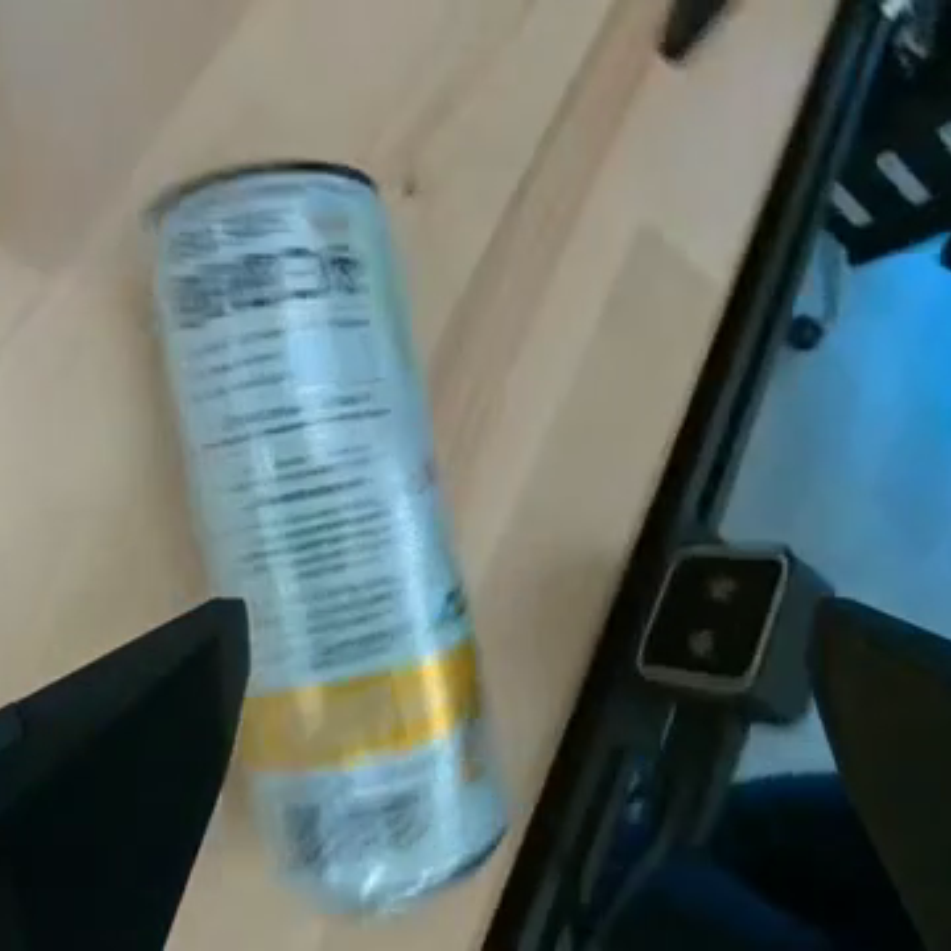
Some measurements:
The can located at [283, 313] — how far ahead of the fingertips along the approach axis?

3.3 inches from the fingertips.

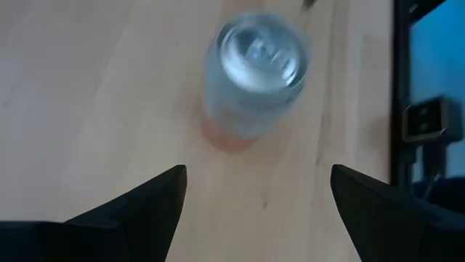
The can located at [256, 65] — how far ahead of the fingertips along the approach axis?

1.6 inches from the fingertips.

